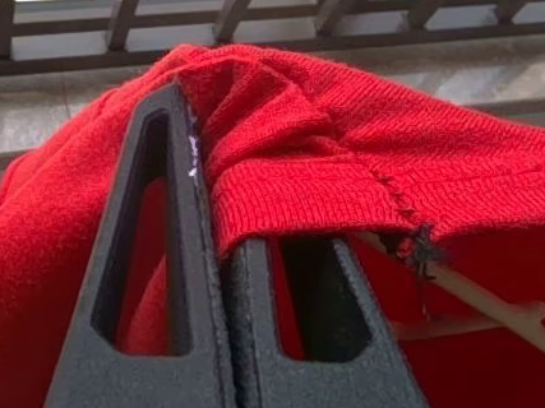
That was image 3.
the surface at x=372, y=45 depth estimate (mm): 1040
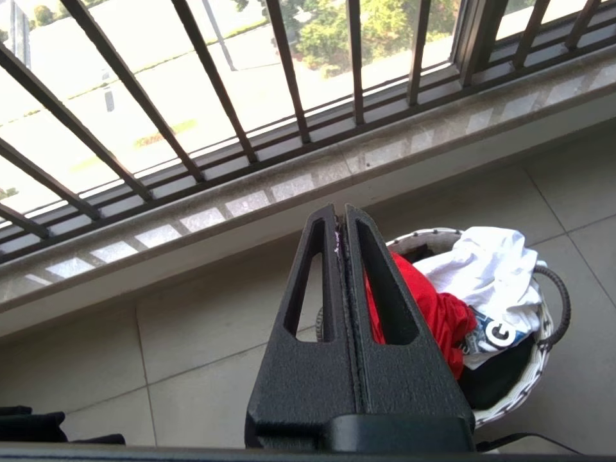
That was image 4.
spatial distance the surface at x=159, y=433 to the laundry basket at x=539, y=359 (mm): 960
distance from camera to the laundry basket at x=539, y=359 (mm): 710
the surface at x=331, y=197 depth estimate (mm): 1063
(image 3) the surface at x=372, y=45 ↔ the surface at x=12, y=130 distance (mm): 450
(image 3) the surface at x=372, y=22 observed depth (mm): 1031
